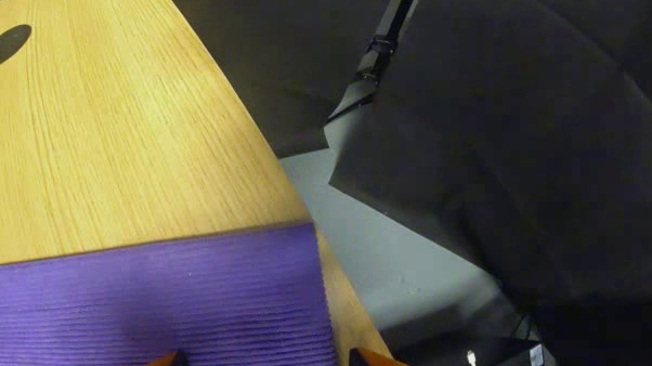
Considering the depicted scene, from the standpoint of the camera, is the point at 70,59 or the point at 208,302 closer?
the point at 208,302

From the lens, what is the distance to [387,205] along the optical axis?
3.185 ft

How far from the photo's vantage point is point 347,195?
1.047 metres

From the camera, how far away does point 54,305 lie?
0.115 m

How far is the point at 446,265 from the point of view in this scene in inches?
37.59

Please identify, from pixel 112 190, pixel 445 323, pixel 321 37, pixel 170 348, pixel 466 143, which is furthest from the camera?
pixel 445 323

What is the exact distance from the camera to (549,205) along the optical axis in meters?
0.553

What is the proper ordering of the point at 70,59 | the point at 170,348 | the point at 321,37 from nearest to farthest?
the point at 170,348, the point at 70,59, the point at 321,37

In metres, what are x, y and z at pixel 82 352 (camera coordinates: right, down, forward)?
(-0.105, 0.084, 0.109)

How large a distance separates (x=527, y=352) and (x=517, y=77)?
1.660 feet

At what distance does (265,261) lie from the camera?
139 mm

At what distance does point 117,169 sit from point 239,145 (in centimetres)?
6.0

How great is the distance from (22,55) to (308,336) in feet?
0.897

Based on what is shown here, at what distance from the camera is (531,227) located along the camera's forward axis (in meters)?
0.629

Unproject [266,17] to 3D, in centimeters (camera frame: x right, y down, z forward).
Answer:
(-7.2, -27.1, 44.7)

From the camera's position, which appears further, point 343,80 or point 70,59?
point 343,80

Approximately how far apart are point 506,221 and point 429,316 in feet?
1.351

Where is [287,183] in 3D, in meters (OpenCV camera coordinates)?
(-0.017, 0.000, 0.153)

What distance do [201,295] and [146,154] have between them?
0.257 ft

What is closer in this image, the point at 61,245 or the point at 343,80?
the point at 61,245

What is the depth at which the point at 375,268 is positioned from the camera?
96.9 cm

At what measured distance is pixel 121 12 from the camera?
182 mm

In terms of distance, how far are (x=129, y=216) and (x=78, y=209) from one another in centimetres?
2.8
